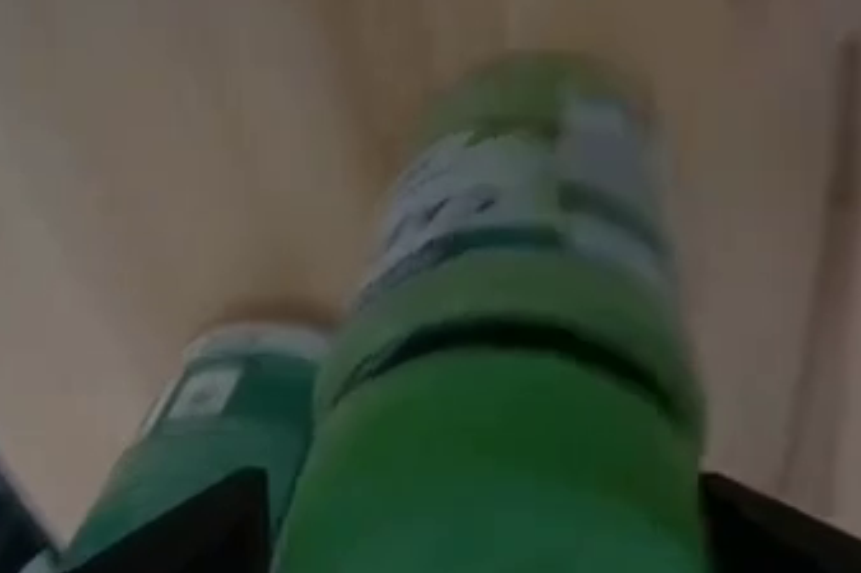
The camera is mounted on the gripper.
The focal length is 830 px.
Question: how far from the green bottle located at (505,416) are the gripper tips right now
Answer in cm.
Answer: 3.6 cm from the fingertips.

